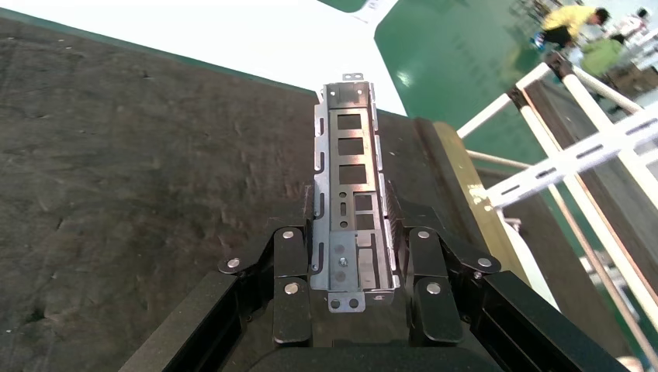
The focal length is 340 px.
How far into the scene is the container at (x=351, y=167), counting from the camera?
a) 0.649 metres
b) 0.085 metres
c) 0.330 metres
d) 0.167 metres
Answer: d
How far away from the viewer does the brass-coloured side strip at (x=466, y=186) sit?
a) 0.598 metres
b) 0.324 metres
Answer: b
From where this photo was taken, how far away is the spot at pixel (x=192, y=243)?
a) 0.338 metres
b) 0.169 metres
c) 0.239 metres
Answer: b
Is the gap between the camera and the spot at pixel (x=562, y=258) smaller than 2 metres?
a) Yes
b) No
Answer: a
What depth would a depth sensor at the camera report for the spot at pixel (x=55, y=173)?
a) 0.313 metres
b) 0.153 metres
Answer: b
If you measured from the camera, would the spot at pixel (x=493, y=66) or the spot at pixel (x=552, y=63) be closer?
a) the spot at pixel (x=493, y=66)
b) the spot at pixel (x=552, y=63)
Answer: b
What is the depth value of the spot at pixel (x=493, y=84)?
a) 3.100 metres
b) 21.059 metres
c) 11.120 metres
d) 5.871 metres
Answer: a
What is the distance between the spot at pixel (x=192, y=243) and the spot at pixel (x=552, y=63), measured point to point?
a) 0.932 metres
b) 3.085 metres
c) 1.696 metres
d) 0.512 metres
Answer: a
